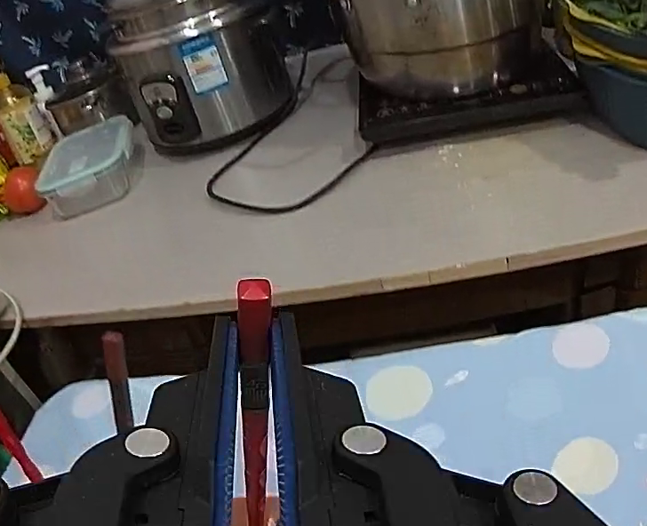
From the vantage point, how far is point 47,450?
46.7 cm

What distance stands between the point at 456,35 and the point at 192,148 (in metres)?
0.41

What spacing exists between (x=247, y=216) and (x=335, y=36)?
527 millimetres

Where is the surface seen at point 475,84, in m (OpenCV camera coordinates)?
(0.182, -0.202, 0.604)

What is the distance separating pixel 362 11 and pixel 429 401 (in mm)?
421

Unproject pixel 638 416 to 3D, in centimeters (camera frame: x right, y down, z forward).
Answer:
(23.2, 11.7, 34.6)

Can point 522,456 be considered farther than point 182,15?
No

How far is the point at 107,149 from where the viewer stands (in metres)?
0.73

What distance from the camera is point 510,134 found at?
618mm

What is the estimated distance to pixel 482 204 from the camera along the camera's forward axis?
536 millimetres

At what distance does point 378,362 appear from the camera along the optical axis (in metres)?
0.46

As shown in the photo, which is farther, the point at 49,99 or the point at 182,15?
the point at 49,99

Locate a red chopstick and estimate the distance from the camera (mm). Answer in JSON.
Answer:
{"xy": [255, 305], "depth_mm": 113}

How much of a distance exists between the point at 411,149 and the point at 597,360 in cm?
34.9

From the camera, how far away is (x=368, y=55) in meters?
0.63

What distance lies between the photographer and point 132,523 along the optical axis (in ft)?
0.21

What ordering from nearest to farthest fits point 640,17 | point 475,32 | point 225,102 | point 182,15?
point 640,17 < point 475,32 < point 182,15 < point 225,102

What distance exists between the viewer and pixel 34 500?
0.224ft
